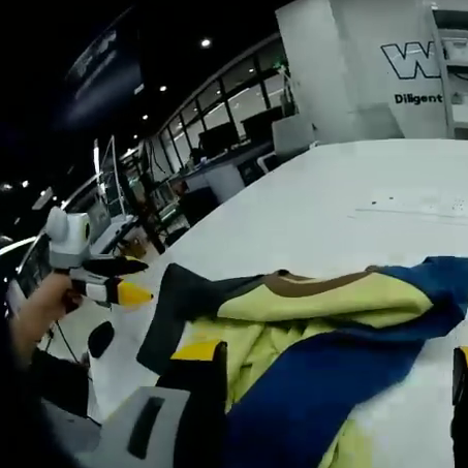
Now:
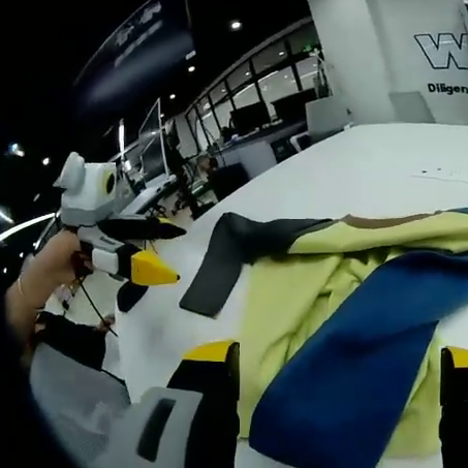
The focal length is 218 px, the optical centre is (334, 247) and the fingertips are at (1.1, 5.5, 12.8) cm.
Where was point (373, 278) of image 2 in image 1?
[286, 358]
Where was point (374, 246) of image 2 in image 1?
[293, 318]
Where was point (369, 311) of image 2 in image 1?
[279, 395]
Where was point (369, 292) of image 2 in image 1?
[280, 375]
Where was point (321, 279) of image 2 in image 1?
[243, 350]
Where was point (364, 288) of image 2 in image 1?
[276, 369]
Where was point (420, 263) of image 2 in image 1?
[338, 343]
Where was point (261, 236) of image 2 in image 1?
[199, 293]
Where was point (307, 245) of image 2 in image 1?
[231, 311]
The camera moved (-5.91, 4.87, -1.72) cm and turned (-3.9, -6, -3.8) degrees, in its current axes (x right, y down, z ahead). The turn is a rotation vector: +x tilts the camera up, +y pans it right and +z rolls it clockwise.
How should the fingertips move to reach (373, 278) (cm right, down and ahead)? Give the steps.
In image 1: (286, 358)
Lens distortion: too large to triangulate
Depth ≈ 17.4 cm
Right of the camera = (x - centre x) * depth / focal length = (373 - 334) * 17.4 / 218 = 3.1 cm
Down from the camera = (y - centre y) * depth / focal length = (278 - 247) * 17.4 / 218 = 2.5 cm
Offset = (right, down, depth) - fingertips = (3.1, 2.5, 17.4) - (1.1, 5.5, 12.8) = (2.0, -3.0, 4.6) cm
Between the fingers? no
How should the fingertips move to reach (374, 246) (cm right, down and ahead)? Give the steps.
In image 1: (293, 318)
Lens distortion: small
Without the rotation = (293, 318) rotated by (3.9, 6, 3.8) degrees = (313, 299)
Disparity in x = 313 - 374 = -61 px
Pixels from centre = 313 - 334 = -21 px
Depth = (focal length * move right - pixels from centre * move ahead) / disparity = (218 * (-5.91) - (-21) * (-1.72)) / (-61) = (-1288.38 - 36.12) / (-61) = -1324.5 / (-61) = 21.7 cm
Right of the camera = (x - centre x) * depth / focal length = (374 - 334) * 21.7 / 218 = 4.0 cm
Down from the camera = (y - centre y) * depth / focal length = (246 - 247) * 21.7 / 218 = -0.1 cm
Offset = (right, down, depth) - fingertips = (4.0, -0.1, 21.7) - (1.1, 5.5, 12.8) = (2.9, -5.6, 8.9) cm
Between the fingers? no
